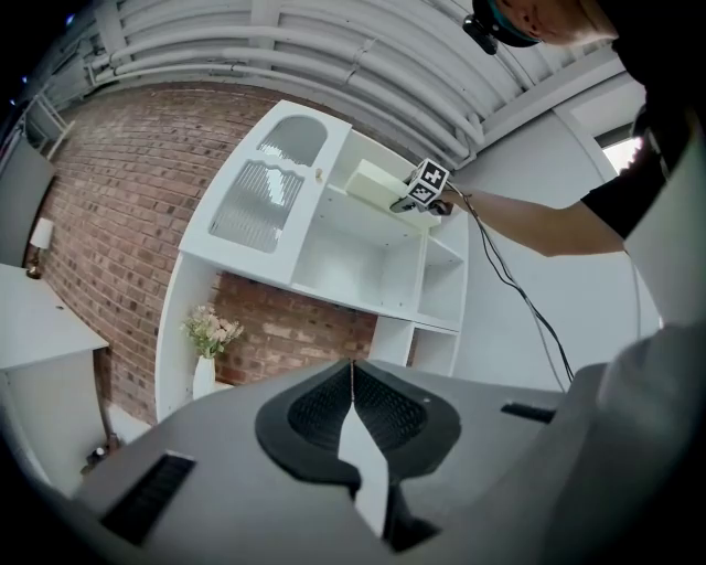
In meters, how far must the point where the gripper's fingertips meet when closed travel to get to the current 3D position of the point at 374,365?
0.02

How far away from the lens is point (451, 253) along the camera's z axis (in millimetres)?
664

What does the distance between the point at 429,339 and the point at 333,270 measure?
1.864 feet

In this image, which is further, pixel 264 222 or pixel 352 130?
pixel 352 130

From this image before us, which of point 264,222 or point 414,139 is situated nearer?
point 264,222

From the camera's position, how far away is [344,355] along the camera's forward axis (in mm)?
745

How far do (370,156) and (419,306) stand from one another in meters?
0.79

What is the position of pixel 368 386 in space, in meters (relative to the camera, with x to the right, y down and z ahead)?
(0.009, 0.062, 0.086)

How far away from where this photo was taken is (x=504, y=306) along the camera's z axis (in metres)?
0.75

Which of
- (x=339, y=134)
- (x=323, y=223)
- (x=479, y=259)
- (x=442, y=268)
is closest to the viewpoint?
(x=339, y=134)

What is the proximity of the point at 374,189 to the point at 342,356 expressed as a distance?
2.307ft

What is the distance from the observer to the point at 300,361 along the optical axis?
669mm

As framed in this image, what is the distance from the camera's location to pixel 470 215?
1111 mm

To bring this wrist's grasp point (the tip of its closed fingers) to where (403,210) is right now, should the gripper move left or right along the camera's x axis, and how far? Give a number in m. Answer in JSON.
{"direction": "right", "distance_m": 0.144}

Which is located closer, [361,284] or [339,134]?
[339,134]

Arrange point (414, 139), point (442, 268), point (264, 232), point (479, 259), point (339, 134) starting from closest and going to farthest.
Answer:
point (264, 232)
point (339, 134)
point (442, 268)
point (479, 259)
point (414, 139)

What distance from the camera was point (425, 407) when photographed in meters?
0.05

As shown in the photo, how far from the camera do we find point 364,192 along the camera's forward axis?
484 millimetres

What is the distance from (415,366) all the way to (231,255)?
89.5 centimetres

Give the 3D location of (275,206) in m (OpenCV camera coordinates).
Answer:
(-0.204, -0.193, 0.394)

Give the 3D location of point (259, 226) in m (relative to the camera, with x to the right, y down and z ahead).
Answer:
(-0.235, -0.134, 0.378)

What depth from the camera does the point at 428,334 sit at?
30.23 inches

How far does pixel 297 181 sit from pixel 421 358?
0.90 metres

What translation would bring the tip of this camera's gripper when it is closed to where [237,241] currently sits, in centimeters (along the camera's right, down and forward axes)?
(-29.0, -14.9, 24.5)

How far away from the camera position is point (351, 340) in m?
0.77

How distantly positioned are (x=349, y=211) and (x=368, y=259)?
0.26m

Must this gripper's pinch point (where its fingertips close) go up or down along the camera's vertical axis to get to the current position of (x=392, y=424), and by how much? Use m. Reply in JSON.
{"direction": "down", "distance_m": 0.020}
